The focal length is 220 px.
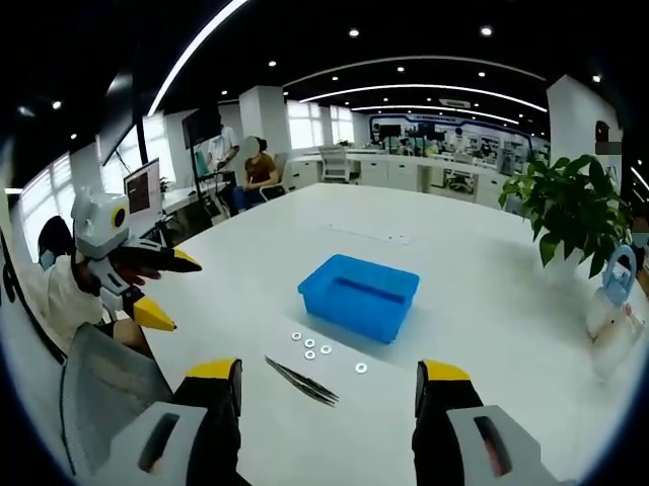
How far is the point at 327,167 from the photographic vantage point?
116.41 inches

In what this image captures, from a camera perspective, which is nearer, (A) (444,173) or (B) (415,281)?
(B) (415,281)

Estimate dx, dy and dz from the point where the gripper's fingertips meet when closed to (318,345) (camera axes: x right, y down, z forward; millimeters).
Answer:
(-16, 69, 171)

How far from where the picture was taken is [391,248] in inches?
20.47

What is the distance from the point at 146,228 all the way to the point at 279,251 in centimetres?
57.2

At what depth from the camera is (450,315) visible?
31.3 centimetres

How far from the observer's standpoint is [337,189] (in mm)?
1083

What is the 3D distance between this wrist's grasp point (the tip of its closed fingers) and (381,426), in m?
0.15

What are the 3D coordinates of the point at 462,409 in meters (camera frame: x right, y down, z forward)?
(0.072, 0.081, 0.075)

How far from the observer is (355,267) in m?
0.40

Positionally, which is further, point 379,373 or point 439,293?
point 439,293

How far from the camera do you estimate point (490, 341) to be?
248mm

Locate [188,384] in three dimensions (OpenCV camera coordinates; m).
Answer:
(-0.086, 0.079, 0.095)

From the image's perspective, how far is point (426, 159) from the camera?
244.5 cm

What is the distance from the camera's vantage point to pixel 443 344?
26.7 cm

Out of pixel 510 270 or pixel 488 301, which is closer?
pixel 488 301

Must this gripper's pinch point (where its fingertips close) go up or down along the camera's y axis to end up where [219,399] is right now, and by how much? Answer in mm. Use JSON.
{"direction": "down", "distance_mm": 17}

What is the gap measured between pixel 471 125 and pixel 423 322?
643.6 centimetres

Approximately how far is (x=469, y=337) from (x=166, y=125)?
5131 mm

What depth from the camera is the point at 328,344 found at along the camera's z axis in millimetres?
296

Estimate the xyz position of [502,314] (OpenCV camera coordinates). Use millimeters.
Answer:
(322, 106, 286)

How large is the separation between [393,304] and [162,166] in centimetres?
476.0

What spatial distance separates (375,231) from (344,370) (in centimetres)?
43.5

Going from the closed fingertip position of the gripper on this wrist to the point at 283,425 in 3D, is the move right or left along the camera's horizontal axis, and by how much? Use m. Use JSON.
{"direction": "left", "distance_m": 0.056}

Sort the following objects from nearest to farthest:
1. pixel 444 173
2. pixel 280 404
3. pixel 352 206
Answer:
pixel 280 404 → pixel 352 206 → pixel 444 173

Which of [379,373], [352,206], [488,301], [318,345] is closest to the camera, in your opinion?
[379,373]

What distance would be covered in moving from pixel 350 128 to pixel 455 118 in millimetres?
3239
